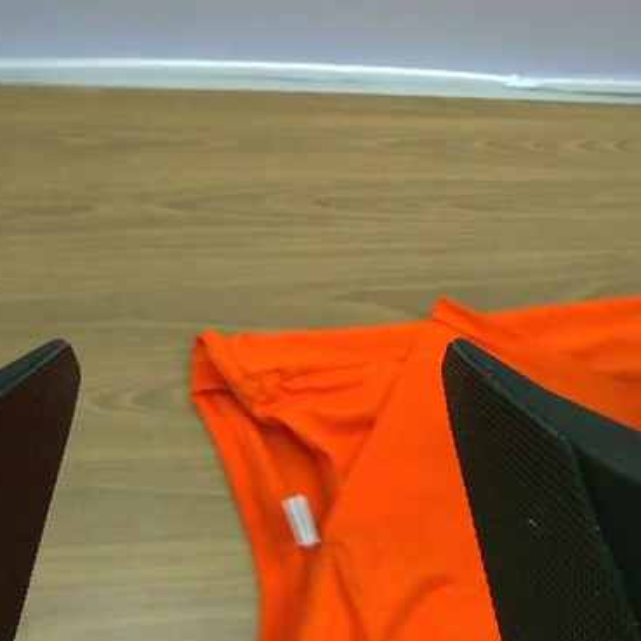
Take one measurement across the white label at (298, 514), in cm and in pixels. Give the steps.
True span ~ 2.7 cm
Edge pixels: (293, 497), (309, 545)
Span in pixels = sqrt((309 - 293)**2 + (545 - 497)**2) = 51 px
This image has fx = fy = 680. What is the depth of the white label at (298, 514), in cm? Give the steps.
Depth = focal length * true span / span in pixels = 680 * 2.7 / 51 = 36.0 cm
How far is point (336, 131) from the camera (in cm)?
60.0
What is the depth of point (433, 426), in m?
0.426
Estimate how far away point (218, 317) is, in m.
0.474
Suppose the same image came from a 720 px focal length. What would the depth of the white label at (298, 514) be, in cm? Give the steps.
Depth = focal length * true span / span in pixels = 720 * 2.7 / 51 = 38.1 cm
